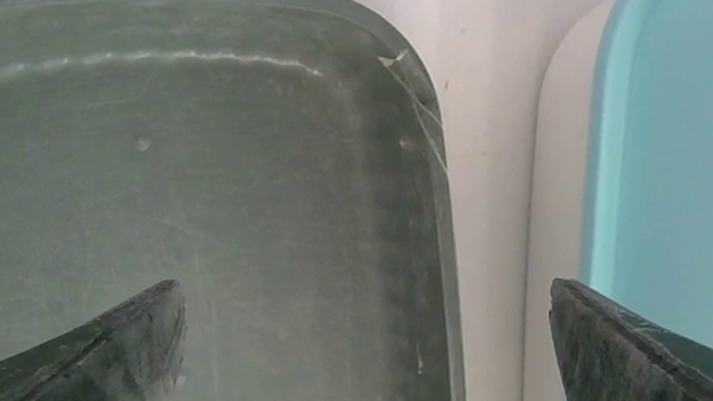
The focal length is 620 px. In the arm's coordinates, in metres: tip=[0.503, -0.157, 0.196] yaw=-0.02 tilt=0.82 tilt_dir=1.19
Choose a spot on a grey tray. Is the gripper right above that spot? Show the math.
Grey tray: at (81, 142)
Where the gripper would land: (248, 218)
Error right in the picture ≈ -0.075 m
Error up in the picture ≈ 0.040 m
Picture right, in the arm's axes = (cos(yaw), sin(yaw)) = (cos(-0.02), sin(-0.02)) = (1.000, -0.020)
Picture up, in the arm's axes = (-sin(yaw), cos(yaw)) = (0.020, 1.000)
Move = error right · picture right + error up · picture up = -0.075 · (1.000, -0.020) + 0.040 · (0.020, 1.000) = (-0.074, 0.042) m
Goal = tip + move = (0.503, -0.157) + (-0.074, 0.042) = (0.429, -0.115) m
Distance to move = √((-0.074)² + 0.042²) = 0.085 m
Lined up (within 0.02 m)? 0.085 ≥ 0.02, so no
